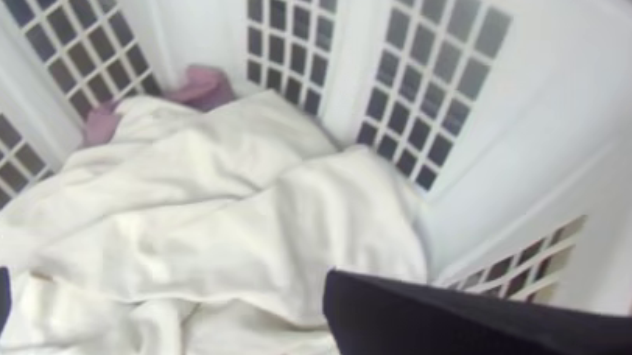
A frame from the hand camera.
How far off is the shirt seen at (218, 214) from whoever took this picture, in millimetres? The range from the camera to the shirt seen at (218, 214) is 388 millimetres.
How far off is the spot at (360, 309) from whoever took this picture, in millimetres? The range from the camera to the spot at (360, 309) is 103 millimetres.
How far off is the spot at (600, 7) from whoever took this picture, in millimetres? The range from the camera to the spot at (600, 7) is 261 millimetres.
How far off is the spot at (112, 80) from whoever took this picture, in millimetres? The range from the camera to the spot at (112, 80) is 441 millimetres.
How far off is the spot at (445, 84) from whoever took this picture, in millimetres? The range from the camera to the spot at (445, 84) is 365 millimetres.
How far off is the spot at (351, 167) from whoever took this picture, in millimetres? The range from the camera to the spot at (351, 167) is 428 millimetres.
